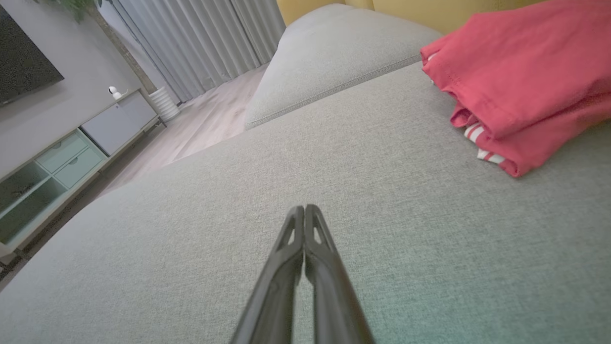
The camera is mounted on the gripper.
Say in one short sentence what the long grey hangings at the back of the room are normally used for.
They are curtains, used to block light and give privacy.
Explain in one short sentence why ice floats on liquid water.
Ice floats because it is less dense than liquid water.
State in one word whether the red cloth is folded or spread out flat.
Folded
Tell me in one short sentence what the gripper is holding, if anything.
The gripper is not holding anything.
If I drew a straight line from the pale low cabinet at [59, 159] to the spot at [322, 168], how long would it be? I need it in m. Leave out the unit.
2.37
